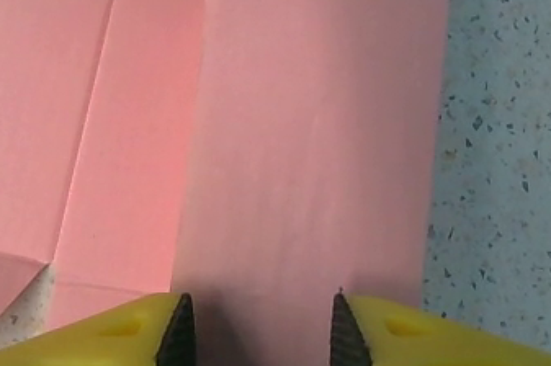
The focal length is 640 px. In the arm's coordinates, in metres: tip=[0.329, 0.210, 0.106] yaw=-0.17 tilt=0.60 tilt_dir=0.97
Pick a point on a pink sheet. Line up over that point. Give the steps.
Pink sheet: pixel (311, 157)
Going straight down, the gripper lands at: (253, 316)
Offset right in the picture ≈ 0.010 m
Offset up in the picture ≈ 0.025 m
Picture right, in the arm's axes = (cos(yaw), sin(yaw)) = (cos(-0.17), sin(-0.17)) = (0.986, -0.169)
Picture up, in the arm's axes = (-sin(yaw), cos(yaw)) = (0.169, 0.986)
Move = offset right × picture right + offset up × picture up = 0.010 × (0.986, -0.169) + 0.025 × (0.169, 0.986) = (0.014, 0.023) m
New position = tip + move = (0.329, 0.210) + (0.014, 0.023) = (0.343, 0.233) m
Distance to move = √(0.014² + 0.023²) = 0.027 m
Already lined up (within 0.02 m)? 0.027 ≥ 0.02, so no
